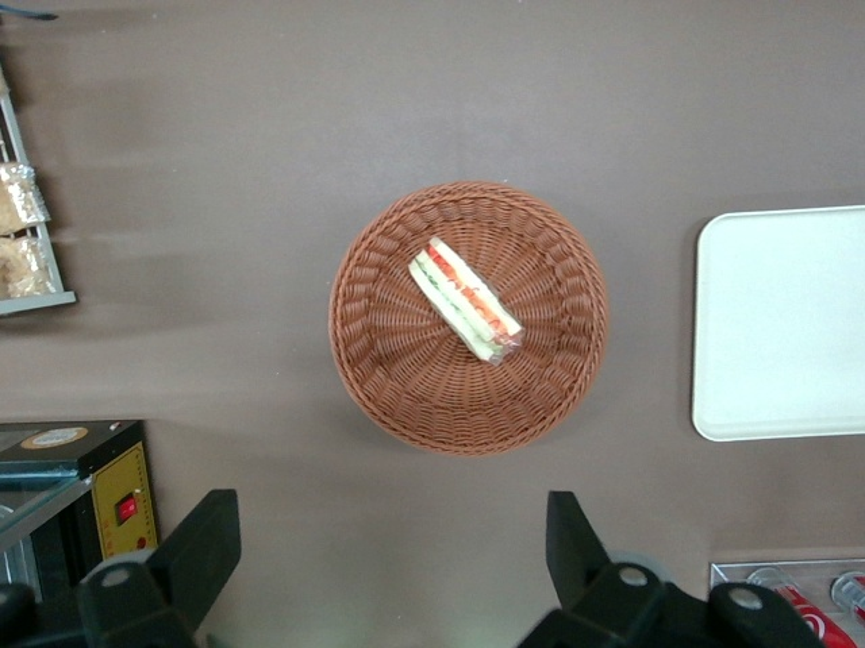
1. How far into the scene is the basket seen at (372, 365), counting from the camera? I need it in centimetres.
60.0 centimetres.
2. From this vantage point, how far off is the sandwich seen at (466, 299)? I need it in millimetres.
Roughly 506 millimetres from the viewpoint.
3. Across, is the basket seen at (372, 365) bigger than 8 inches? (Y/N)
Y
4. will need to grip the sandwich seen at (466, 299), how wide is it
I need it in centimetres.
It's about 5.1 centimetres across.
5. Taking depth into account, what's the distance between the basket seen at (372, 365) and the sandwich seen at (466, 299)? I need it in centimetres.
approx 15.6 centimetres
